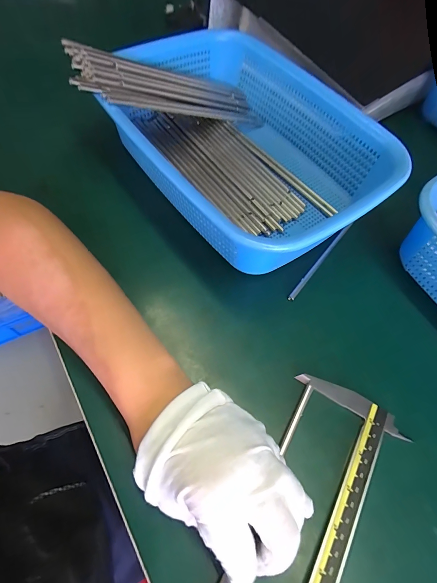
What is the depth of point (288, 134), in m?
0.289
